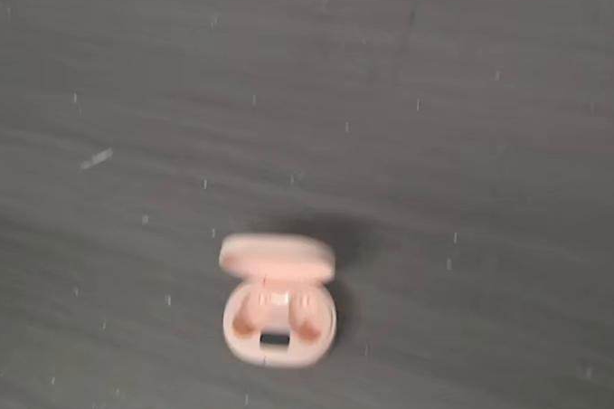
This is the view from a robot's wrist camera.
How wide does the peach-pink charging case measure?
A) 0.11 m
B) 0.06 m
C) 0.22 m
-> B
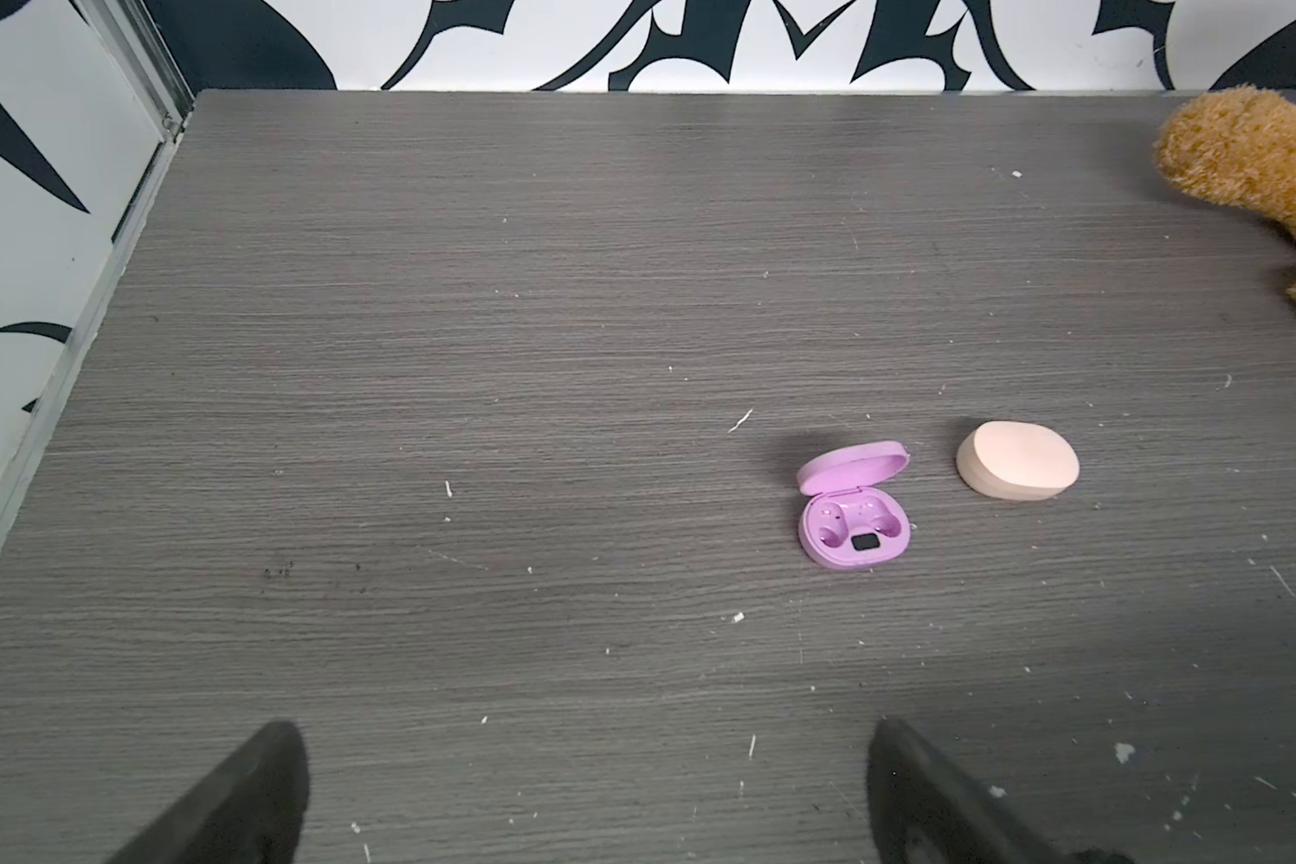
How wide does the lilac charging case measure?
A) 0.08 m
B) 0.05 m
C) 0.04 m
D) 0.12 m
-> B
